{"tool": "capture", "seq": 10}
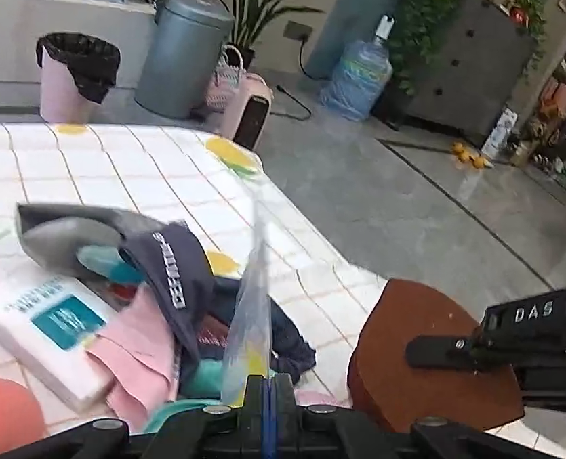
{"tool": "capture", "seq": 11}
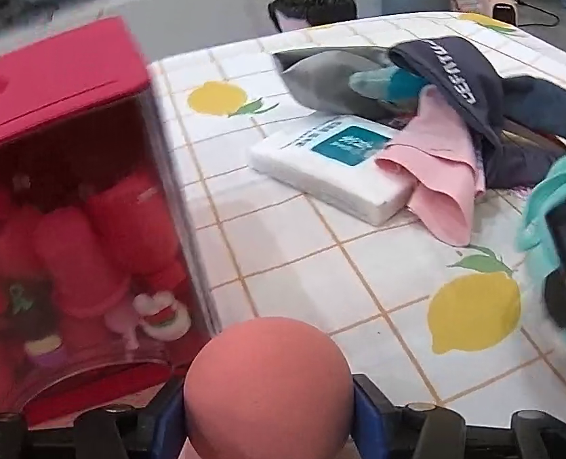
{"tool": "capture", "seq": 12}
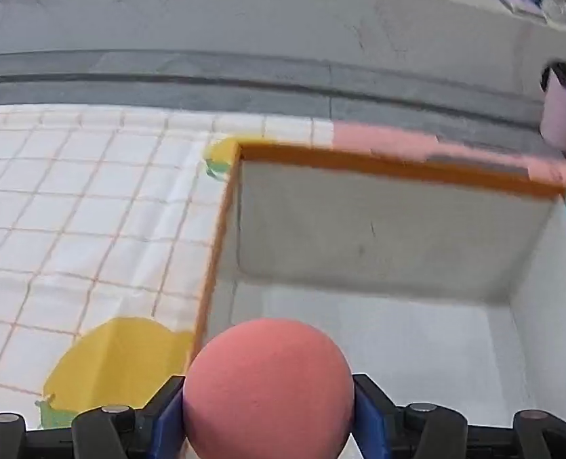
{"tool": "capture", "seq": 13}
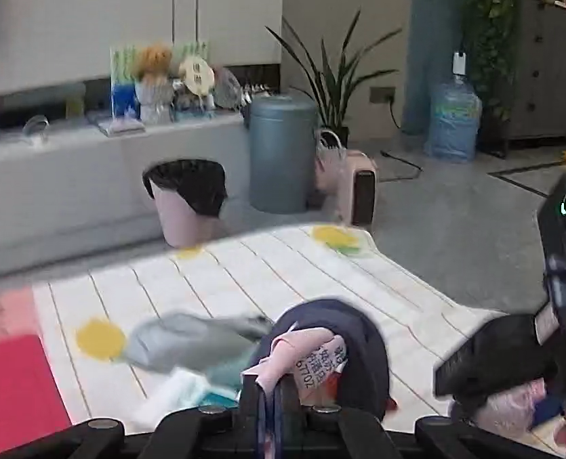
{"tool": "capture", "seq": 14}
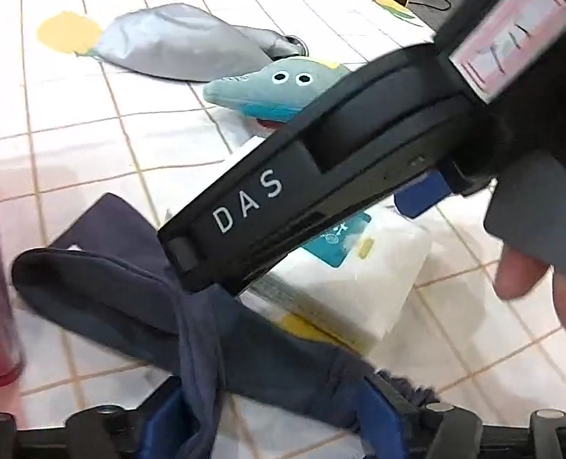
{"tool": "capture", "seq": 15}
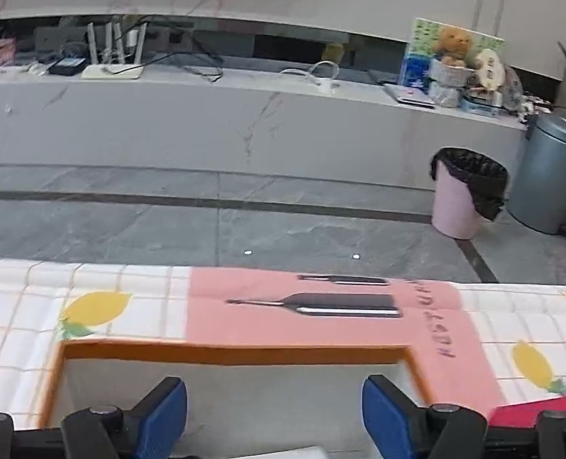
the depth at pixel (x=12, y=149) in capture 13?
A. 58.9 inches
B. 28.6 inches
A. 58.9 inches
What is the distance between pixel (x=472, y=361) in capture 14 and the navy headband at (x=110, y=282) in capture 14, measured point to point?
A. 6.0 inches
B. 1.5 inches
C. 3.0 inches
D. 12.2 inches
A. 6.0 inches
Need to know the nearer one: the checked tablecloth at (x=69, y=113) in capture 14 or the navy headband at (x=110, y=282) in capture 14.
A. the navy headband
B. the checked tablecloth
A. the navy headband
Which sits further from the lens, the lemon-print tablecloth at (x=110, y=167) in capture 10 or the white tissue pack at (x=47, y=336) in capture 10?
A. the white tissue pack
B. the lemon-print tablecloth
B. the lemon-print tablecloth
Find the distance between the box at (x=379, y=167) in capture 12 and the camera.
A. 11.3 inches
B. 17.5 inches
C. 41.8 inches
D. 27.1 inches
A. 11.3 inches
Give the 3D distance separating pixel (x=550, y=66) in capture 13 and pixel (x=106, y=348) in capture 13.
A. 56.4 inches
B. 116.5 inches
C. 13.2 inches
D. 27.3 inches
B. 116.5 inches
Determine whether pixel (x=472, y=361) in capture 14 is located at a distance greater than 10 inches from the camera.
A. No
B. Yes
A. No
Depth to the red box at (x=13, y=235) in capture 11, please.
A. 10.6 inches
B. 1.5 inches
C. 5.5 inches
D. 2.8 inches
C. 5.5 inches
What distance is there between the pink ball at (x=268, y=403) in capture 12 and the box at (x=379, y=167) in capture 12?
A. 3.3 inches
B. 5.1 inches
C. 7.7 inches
C. 7.7 inches
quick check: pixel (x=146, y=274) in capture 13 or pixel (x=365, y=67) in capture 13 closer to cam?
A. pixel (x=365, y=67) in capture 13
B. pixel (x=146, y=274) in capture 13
B. pixel (x=146, y=274) in capture 13
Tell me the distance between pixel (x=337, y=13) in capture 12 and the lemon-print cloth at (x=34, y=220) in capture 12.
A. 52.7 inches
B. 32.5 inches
A. 52.7 inches
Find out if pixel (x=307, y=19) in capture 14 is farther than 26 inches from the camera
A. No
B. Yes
A. No
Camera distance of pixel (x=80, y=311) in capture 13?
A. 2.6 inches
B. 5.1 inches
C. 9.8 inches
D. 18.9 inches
D. 18.9 inches
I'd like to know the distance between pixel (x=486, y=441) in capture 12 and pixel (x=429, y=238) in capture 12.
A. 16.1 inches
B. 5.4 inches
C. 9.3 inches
C. 9.3 inches
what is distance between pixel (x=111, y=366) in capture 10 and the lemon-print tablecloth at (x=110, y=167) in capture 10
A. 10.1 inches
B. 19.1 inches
A. 10.1 inches
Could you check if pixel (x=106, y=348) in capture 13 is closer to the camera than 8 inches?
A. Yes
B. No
B. No
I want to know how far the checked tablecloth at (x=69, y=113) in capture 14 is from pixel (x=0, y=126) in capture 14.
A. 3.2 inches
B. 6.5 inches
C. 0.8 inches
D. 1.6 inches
D. 1.6 inches
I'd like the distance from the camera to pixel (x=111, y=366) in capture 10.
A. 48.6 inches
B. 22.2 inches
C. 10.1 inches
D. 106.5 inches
C. 10.1 inches
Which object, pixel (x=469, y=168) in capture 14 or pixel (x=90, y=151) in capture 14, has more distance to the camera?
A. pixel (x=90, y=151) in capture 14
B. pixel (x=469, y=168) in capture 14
A. pixel (x=90, y=151) in capture 14
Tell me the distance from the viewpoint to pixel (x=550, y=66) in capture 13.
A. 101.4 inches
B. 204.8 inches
A. 101.4 inches
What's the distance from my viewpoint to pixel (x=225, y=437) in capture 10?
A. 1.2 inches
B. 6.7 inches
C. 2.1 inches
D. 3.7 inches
D. 3.7 inches
